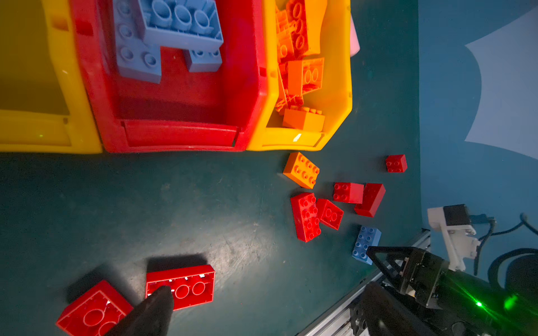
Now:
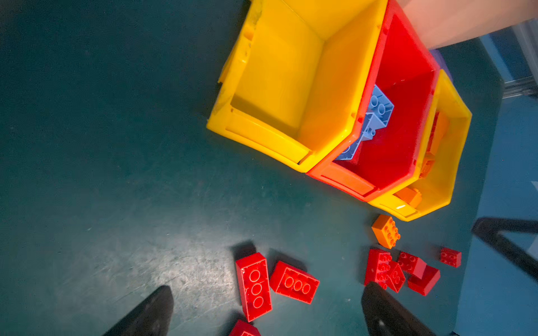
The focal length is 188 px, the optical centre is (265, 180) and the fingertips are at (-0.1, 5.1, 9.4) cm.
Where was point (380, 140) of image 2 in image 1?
[230, 60]
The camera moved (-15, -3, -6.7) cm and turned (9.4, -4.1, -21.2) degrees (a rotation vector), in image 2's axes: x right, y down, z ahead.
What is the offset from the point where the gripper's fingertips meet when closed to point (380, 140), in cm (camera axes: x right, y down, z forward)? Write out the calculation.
Same point in image 1: (230, 60)
Lens distortion: small
Corrected for the turn = (230, 60) rotated by (-9.4, 4.1, 21.2) degrees = (282, 98)
Disparity in x = 282 - 380 = -98 px
Pixels from centre = 282 - 265 = 17 px
Depth = (focal length * move right - pixels from centre * move ahead) / disparity = (188 * (-15) - 17 * (-6.7)) / (-98) = (-2820 - (-113.9)) / (-98) = -2706.1 / (-98) = 27.6 cm
Right of the camera ~ 16.9 cm
Down from the camera ~ -5.6 cm
From the fingertips = (right, down, depth) - fingertips = (16.9, -5.6, 27.6) - (-0.1, 5.1, 9.4) = (17.0, -10.7, 18.2) cm
Between the fingers? no
